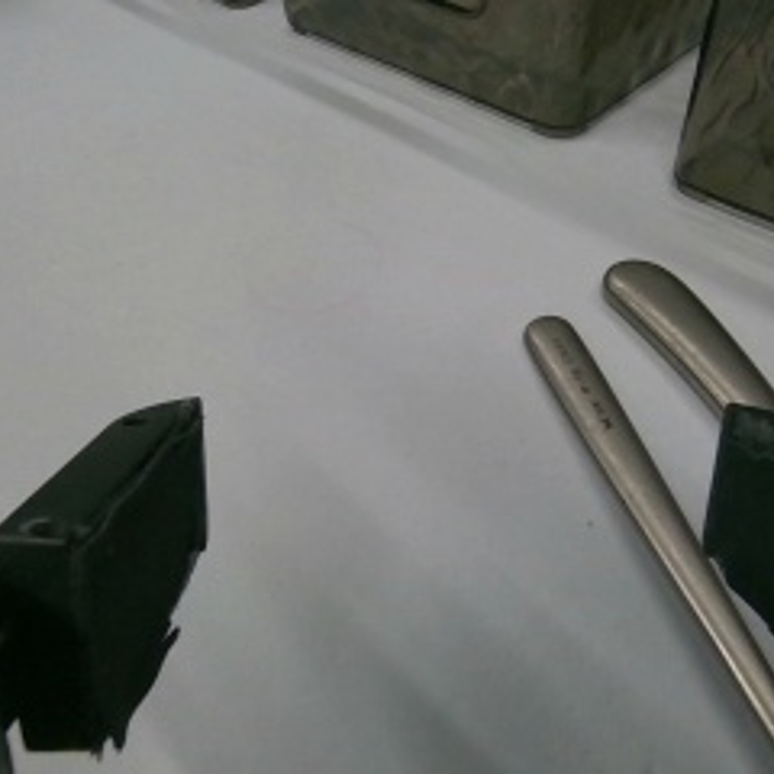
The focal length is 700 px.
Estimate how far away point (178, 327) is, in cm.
19.1
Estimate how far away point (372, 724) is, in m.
0.12
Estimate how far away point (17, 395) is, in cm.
18.2
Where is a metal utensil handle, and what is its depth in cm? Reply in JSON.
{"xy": [649, 298], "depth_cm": 17.4}
